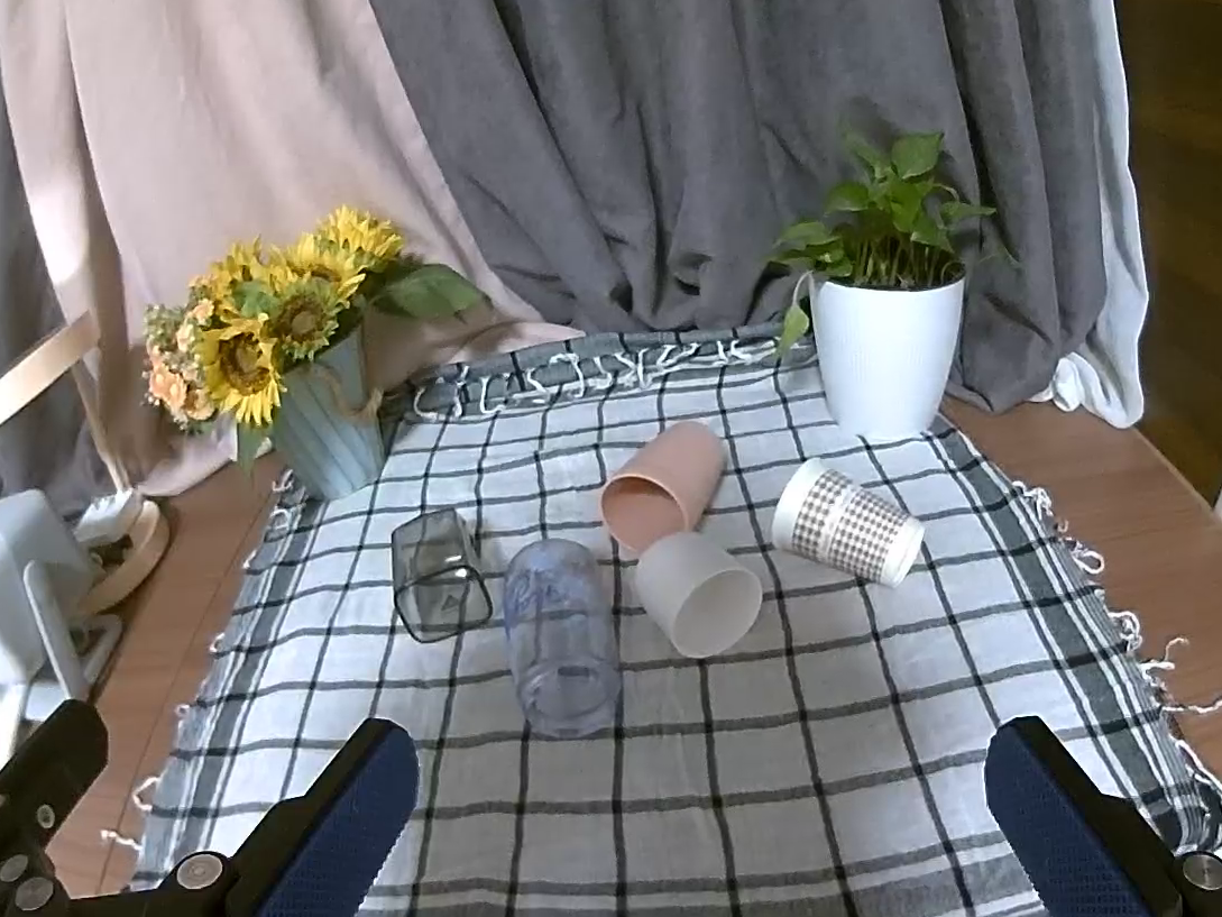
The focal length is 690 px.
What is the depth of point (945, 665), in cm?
42.3
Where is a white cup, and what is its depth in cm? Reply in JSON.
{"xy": [699, 593], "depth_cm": 42.1}
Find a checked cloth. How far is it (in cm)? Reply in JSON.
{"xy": [714, 818], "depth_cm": 36.0}
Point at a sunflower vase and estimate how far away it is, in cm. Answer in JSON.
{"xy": [331, 416], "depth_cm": 59.1}
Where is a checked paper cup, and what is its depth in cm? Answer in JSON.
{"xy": [847, 523], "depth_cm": 46.3}
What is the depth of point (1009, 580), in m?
0.470
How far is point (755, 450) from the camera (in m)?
0.631
